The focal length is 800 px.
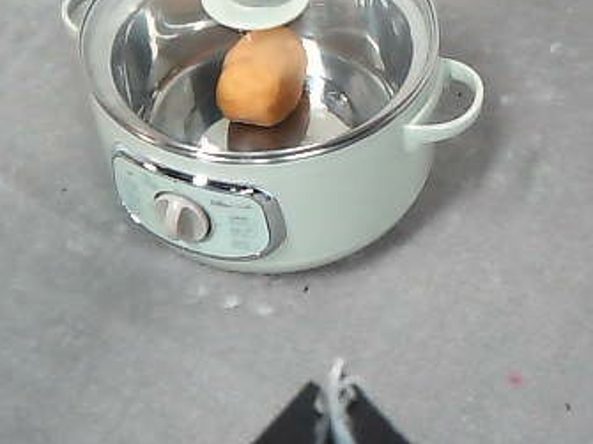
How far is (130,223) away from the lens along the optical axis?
61.4 centimetres

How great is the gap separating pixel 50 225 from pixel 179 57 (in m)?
0.16

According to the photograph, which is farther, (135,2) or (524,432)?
(135,2)

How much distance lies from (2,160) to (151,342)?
21.8 centimetres

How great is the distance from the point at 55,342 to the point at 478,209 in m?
0.32

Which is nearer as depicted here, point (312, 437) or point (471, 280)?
point (312, 437)

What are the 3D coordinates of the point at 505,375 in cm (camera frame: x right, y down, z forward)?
(13.9, 10.2, 52.1)

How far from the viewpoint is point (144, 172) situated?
0.52 meters

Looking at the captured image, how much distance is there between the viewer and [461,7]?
75.1 centimetres

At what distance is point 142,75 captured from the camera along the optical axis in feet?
1.97

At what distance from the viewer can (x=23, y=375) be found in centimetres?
53.9

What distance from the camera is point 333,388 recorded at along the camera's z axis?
0.12 meters

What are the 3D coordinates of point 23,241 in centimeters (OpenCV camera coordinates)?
(-20.2, 1.5, 60.7)

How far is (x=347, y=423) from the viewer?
4.40 inches

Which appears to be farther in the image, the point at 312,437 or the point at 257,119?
the point at 257,119

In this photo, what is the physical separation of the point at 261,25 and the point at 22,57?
30.9cm

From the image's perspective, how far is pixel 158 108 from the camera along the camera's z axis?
620 mm
